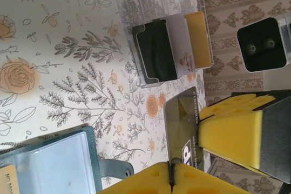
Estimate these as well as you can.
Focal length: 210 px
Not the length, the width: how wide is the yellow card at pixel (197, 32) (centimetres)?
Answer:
2.7 cm.
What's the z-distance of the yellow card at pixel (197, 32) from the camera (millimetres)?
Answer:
333 mm.
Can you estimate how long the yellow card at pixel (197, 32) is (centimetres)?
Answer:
8.9 cm.
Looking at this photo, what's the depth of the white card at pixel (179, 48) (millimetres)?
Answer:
328 mm.
